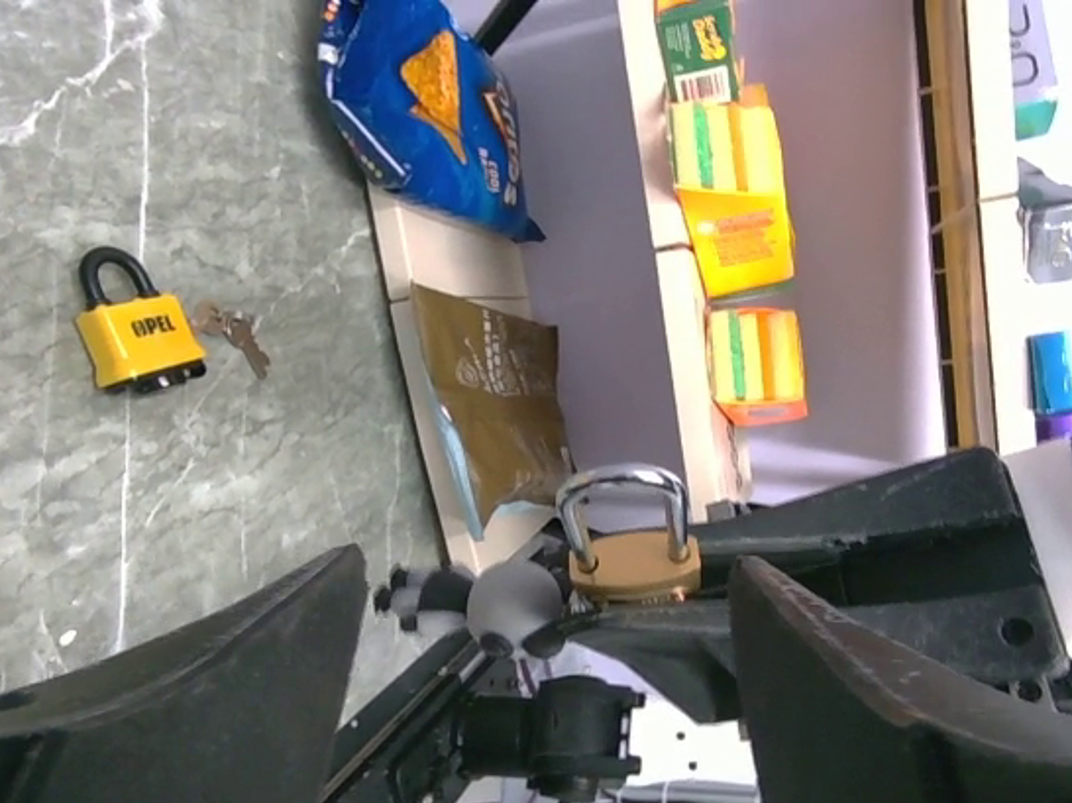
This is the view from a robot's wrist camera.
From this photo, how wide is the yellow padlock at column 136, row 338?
Approx. 4.6 cm

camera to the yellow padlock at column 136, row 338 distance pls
Approx. 35.3 cm

